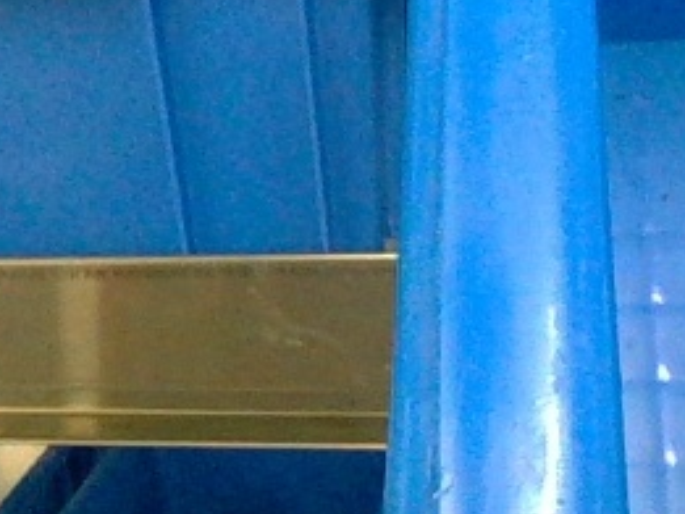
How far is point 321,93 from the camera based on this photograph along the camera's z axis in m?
0.462

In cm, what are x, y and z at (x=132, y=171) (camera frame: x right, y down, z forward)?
(-9.5, -3.8, 49.0)

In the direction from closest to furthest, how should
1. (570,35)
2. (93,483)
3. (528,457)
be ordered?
1. (528,457)
2. (570,35)
3. (93,483)

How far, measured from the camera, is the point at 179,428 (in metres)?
0.504

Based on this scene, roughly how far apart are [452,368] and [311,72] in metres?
0.379

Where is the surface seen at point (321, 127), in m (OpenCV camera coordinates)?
(-0.009, -0.056, 0.468)

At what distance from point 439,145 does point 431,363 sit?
2.3cm

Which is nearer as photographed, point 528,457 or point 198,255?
point 528,457

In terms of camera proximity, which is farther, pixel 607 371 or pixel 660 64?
pixel 660 64

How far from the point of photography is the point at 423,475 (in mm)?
87

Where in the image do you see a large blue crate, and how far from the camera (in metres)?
(43, 90), 0.483 metres

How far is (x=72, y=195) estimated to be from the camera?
0.502 metres

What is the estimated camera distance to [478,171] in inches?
3.93

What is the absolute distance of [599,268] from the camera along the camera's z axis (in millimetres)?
95

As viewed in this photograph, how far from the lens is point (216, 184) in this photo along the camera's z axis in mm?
489

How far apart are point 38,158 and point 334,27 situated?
6.00 inches

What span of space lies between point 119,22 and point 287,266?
128 mm

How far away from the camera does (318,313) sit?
1.594 ft
